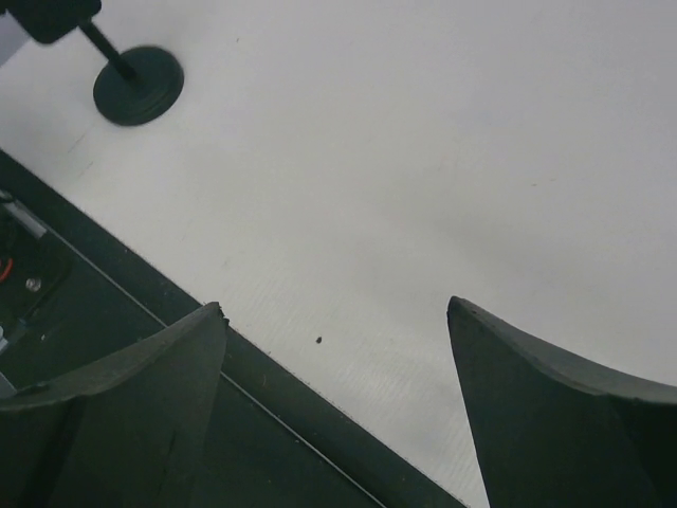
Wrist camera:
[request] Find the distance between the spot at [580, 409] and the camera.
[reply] 6.8 centimeters
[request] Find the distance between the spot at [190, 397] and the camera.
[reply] 11.5 centimeters
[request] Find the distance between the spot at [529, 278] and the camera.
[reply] 34.2 centimeters
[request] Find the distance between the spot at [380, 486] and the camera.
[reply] 31.0 centimeters
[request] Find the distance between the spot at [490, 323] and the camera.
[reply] 11.5 centimeters
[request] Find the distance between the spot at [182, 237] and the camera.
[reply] 41.5 centimeters
